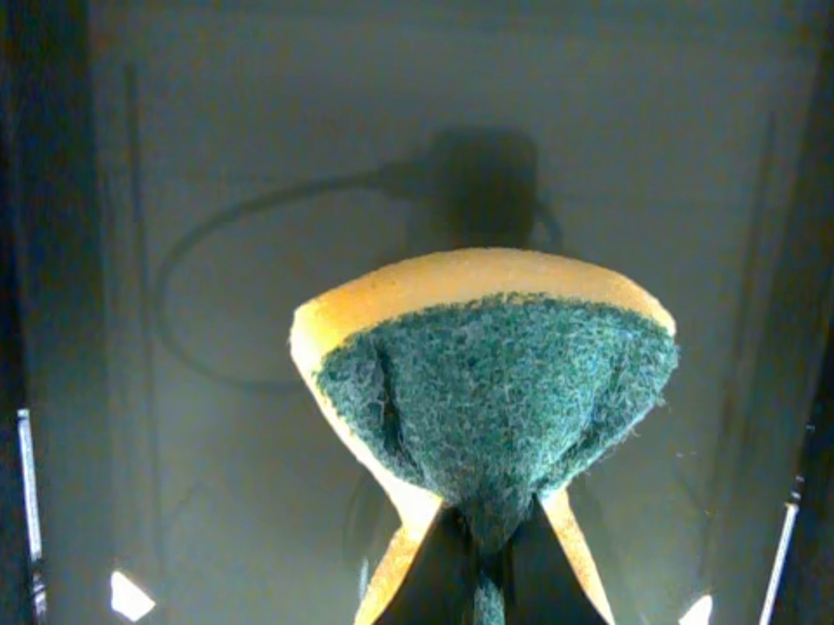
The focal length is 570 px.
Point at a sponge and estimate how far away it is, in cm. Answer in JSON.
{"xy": [485, 356], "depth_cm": 7.8}
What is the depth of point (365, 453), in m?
0.084
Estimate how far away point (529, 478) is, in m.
0.079
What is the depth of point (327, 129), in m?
0.112
